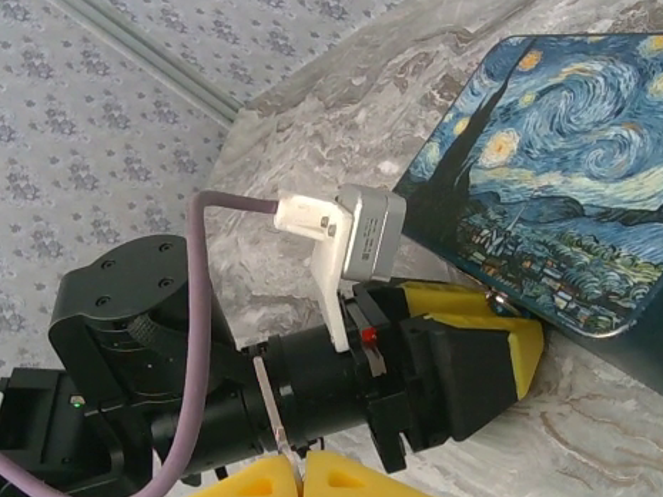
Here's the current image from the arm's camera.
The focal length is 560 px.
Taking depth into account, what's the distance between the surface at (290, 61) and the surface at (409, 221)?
605 millimetres.
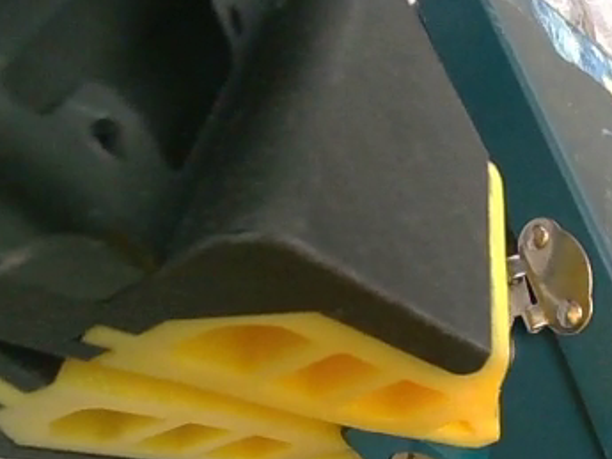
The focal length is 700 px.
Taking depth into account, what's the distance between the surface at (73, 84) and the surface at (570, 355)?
94 millimetres.
